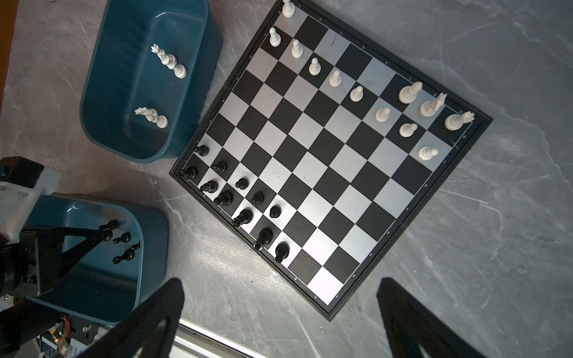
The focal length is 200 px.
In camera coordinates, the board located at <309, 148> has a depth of 28 cm.
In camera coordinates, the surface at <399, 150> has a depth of 26 cm.
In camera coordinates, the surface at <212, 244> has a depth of 33 cm.
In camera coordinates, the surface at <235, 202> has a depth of 30 cm.
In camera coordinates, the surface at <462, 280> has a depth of 26 cm.
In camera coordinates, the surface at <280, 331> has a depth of 31 cm.
